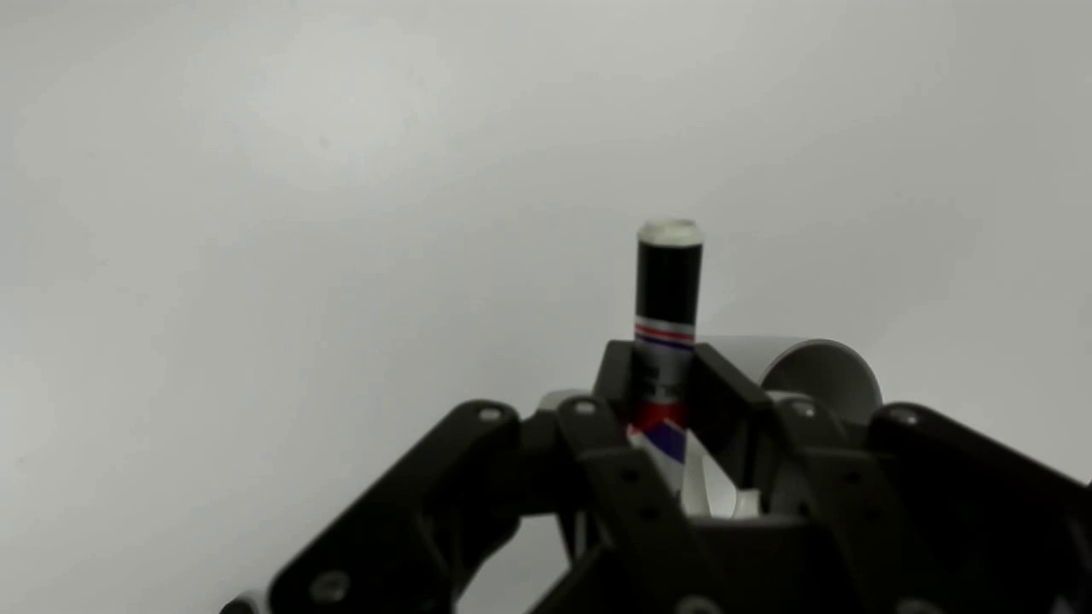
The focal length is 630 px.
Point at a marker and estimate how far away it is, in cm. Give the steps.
Pixel: (669, 237)
Opposite edges: (636, 355), (691, 358)
Size in the image = √((691 − 636)² + (358 − 355)²) = 55 px
Actual size ≈ 1.4 cm
Depth = focal length × actual size ÷ size in the image = 630 × 1.4 ÷ 55 = 16.0 cm
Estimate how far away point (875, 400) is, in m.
0.329
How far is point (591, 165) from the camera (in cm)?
41.0
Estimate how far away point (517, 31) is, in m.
0.391
